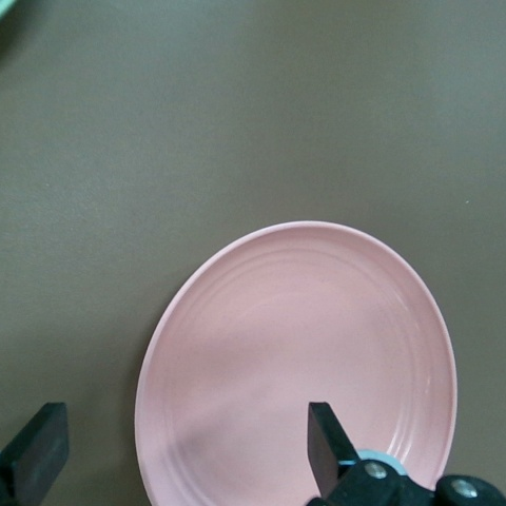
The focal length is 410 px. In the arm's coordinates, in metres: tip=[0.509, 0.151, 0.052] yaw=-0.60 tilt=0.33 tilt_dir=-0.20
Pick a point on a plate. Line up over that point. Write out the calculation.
Plate: pixel (306, 311)
Going straight down, the gripper lands at: (166, 381)
Gap right in the picture ≈ 0.089 m
Gap up in the picture ≈ 0.031 m
Picture right, in the arm's axes = (cos(yaw), sin(yaw)) = (cos(-0.60), sin(-0.60)) = (0.825, -0.565)
Picture up, in the arm's axes = (-sin(yaw), cos(yaw)) = (0.565, 0.825)
Move = gap right × picture right + gap up × picture up = 0.089 × (0.825, -0.565) + 0.031 × (0.565, 0.825) = (0.091, -0.025) m
New position = tip + move = (0.509, 0.151) + (0.091, -0.025) = (0.600, 0.126) m
Distance to move = √(0.091² + (-0.025)²) = 0.094 m
Lined up already (within 0.02 m)? 0.094 ≥ 0.02, so no
